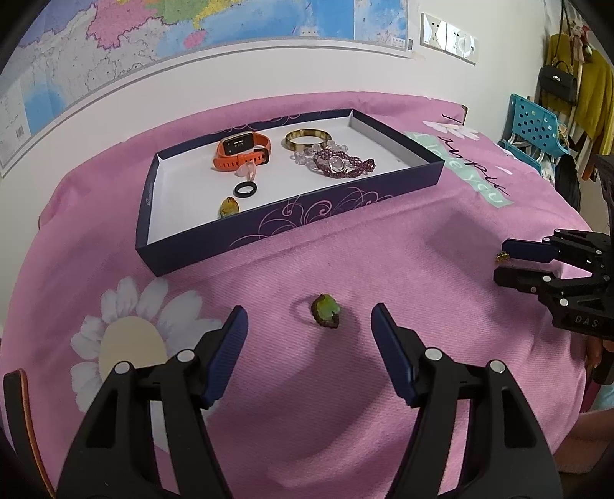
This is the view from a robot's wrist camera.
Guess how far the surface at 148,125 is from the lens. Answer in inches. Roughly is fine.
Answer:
Close to 11 inches.
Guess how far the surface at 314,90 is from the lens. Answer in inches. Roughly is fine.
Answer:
Close to 14 inches.
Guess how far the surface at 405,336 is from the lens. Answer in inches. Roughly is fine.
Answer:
Close to 3 inches.
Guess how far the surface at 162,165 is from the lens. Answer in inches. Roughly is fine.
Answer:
Close to 10 inches.
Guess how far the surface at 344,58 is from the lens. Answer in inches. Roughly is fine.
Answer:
Close to 13 inches.
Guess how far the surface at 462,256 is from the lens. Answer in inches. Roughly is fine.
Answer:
Close to 7 inches.
